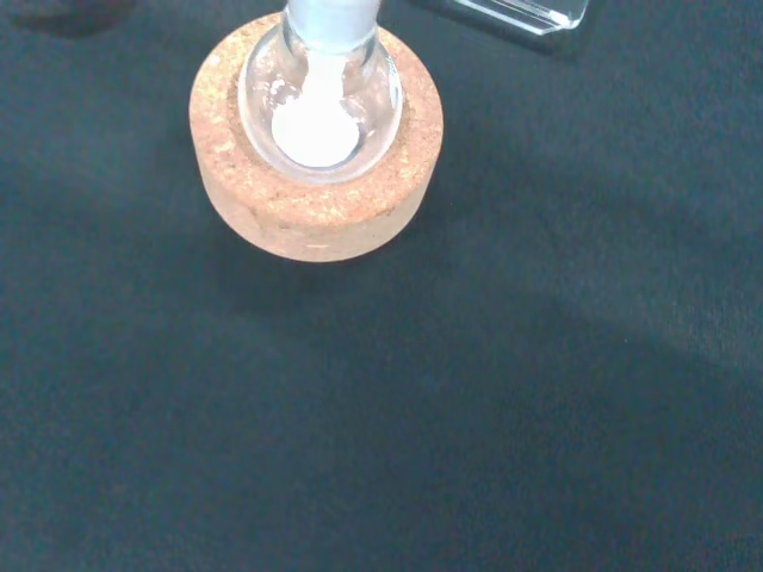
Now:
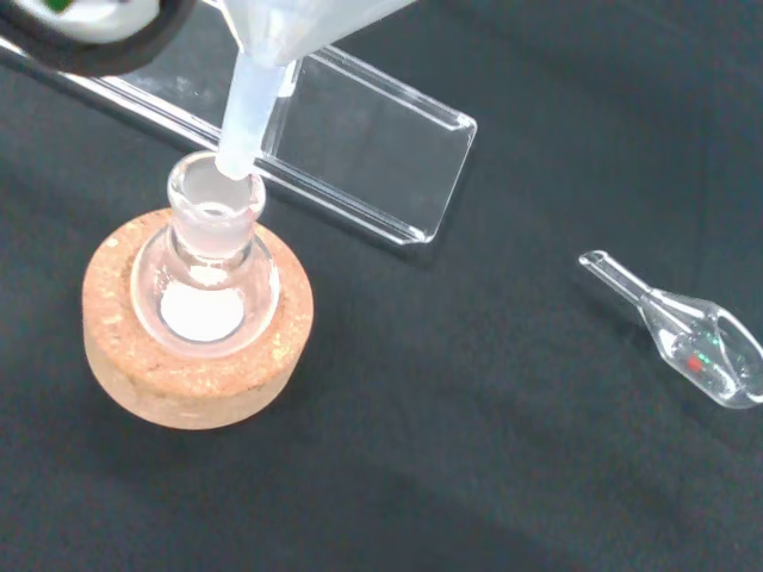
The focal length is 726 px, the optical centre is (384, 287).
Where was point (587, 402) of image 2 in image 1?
out of view
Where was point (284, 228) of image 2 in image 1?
[402, 27]
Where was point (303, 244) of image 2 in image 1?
[425, 46]
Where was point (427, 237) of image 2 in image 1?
[572, 22]
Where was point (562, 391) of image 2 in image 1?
[744, 194]
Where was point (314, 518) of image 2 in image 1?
[460, 348]
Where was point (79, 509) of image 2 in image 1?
[218, 346]
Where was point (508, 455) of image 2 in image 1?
[679, 272]
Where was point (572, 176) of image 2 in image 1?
out of view
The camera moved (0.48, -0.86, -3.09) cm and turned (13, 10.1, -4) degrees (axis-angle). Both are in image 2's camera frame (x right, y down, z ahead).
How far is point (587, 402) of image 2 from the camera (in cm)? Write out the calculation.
Same point in image 1: out of view, so can't triangulate
Depth by eye ≈ 32.7 cm
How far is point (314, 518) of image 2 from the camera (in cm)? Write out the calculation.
Same point in image 1: (460, 348)
Lens distortion: small
With the camera's turn undone = (460, 348) rotated by (-13, -10.1, 4) degrees = (321, 521)
Shift in x = 321 - 314 = 7 px, too small to triangulate
Depth by eye ≈ 25.8 cm
